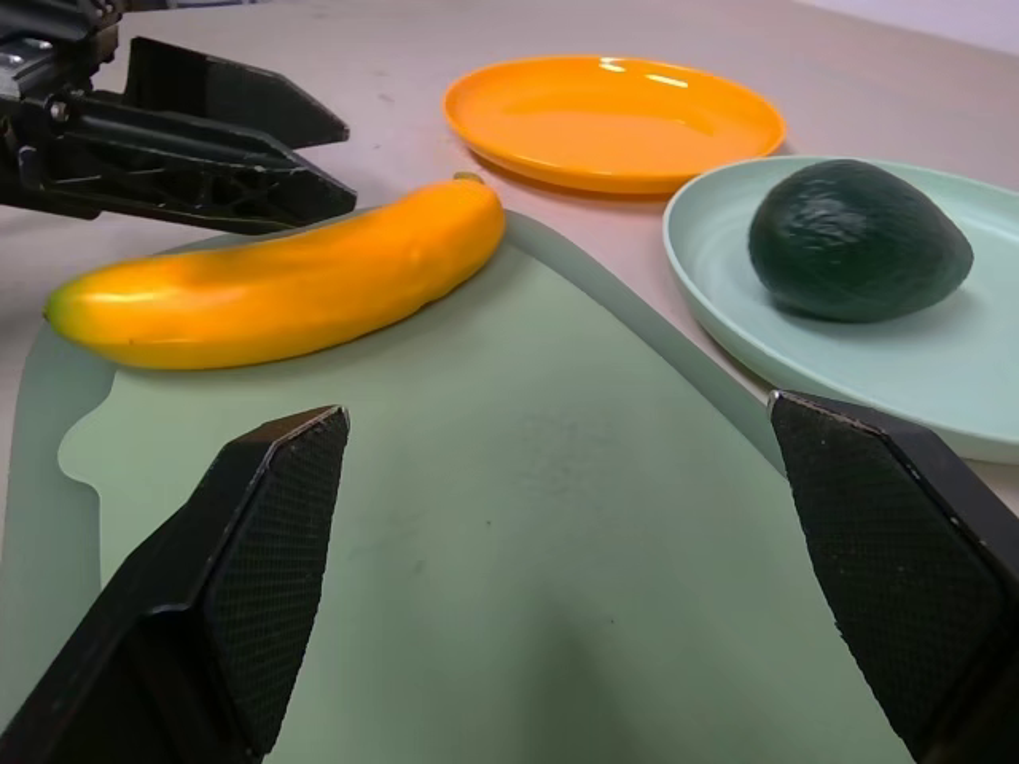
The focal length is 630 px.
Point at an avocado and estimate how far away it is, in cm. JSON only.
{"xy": [851, 245], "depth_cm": 20.8}
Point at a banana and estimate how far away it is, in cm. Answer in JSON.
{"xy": [303, 293], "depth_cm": 19.5}
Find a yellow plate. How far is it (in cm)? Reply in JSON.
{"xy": [593, 123], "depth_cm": 38.4}
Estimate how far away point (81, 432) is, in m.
0.18
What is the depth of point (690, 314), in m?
0.24
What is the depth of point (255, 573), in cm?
6.6
